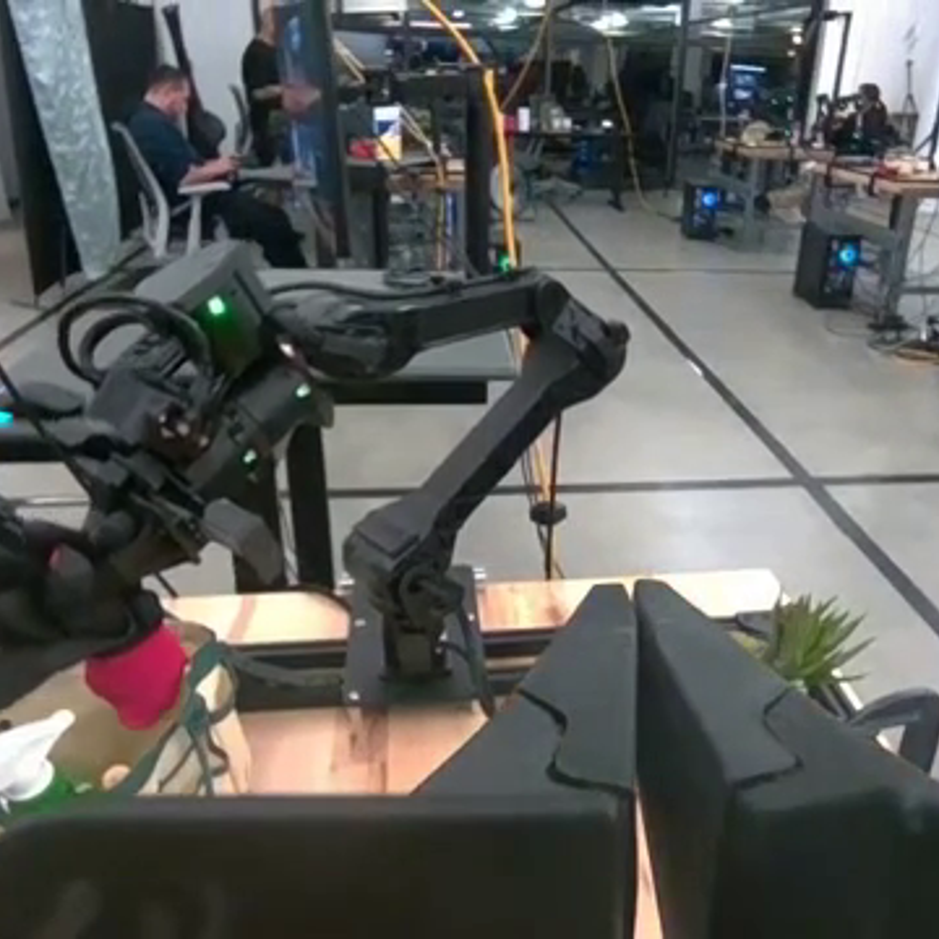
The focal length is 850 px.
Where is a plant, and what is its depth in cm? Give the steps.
Position in the image: (812, 642)
Edge pixels: (776, 606), (841, 667)
Size in pixels = √((841 - 776)² + (667 - 606)²) = 89 px
Actual size ≈ 7.1 cm
Depth = focal length · actual size / size in pixels = 850 · 7.1 / 89 = 67.8 cm
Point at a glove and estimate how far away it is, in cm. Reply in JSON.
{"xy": [29, 601], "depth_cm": 47.9}
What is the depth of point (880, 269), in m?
4.967
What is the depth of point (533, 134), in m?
6.944
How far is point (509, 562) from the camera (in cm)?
256.3
